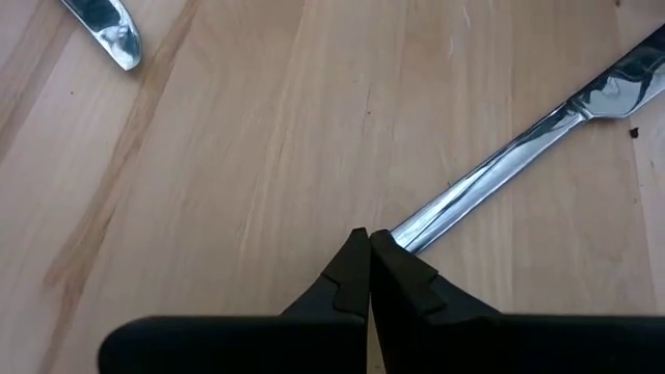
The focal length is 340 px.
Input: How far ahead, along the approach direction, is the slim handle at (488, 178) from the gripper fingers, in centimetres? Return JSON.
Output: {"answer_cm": 1.3}
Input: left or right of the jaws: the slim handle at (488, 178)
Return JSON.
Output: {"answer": "right"}
